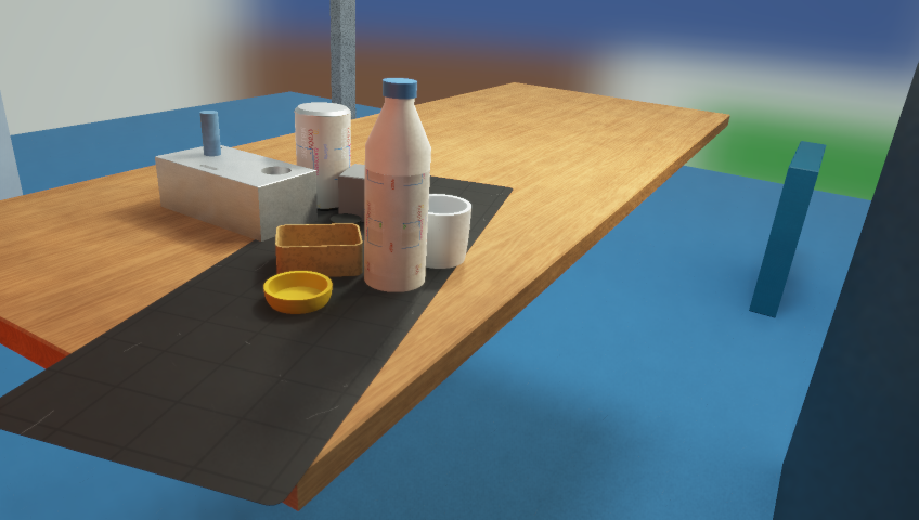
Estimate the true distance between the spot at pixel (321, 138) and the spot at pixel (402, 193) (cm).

23.3

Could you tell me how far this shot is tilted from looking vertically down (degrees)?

66

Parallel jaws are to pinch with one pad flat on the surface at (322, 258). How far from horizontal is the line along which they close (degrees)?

0

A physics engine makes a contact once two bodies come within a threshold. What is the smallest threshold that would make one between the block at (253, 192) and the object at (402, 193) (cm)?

13.6

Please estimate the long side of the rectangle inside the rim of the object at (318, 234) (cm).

7.9

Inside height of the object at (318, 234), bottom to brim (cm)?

3.1

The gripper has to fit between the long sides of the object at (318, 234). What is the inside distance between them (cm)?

5.5

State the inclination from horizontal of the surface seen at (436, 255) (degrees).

85

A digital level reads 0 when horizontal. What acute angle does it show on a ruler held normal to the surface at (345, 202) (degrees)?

0

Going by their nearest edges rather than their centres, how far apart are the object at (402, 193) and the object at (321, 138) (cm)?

17.2

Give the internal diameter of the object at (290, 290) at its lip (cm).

5.2

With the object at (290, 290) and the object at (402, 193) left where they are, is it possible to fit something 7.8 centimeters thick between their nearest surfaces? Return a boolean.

false

